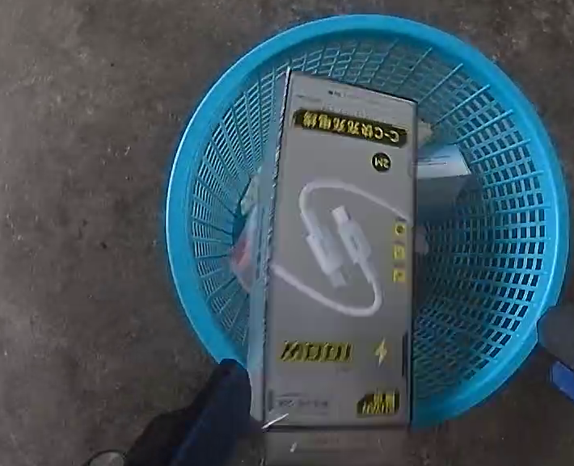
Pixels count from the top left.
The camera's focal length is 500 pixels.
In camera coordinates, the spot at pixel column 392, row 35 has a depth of 28.4 centimetres.
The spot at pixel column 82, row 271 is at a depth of 46.2 centimetres.
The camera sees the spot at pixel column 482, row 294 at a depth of 34.2 centimetres.
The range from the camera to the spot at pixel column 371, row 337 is 22.8 centimetres.
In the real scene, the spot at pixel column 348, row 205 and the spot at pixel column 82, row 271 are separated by 33.1 centimetres, point to point.
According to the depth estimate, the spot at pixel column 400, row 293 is 23.3 centimetres from the camera.
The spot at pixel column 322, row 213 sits 23.0 centimetres from the camera.
